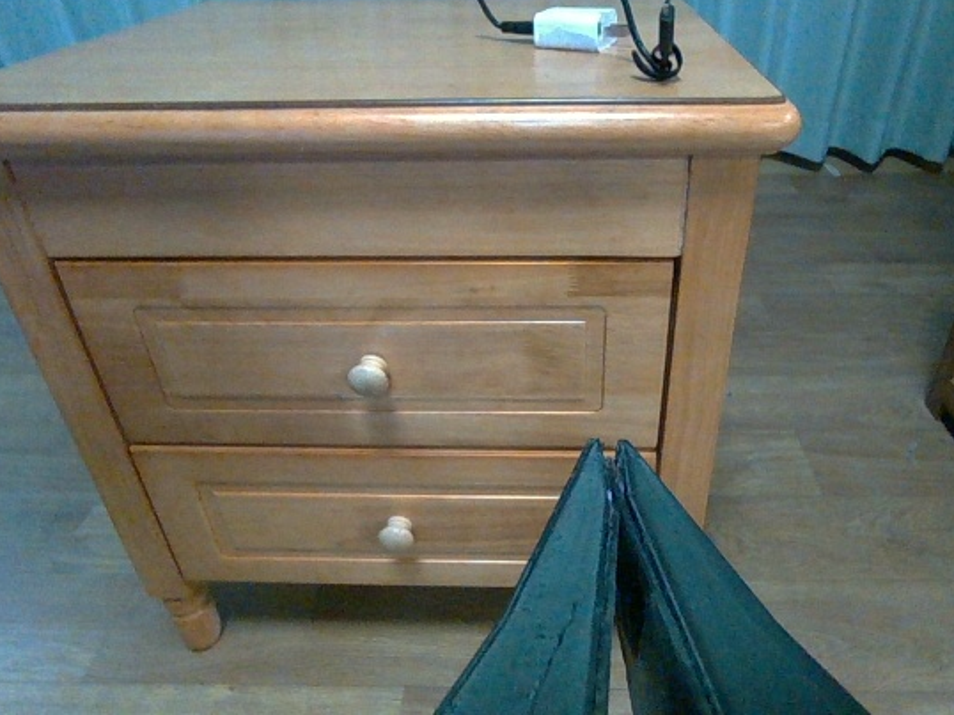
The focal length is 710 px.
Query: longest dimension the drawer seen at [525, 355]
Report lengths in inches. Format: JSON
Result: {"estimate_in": 14.4}
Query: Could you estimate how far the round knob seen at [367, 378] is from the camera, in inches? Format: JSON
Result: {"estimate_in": 16.8}
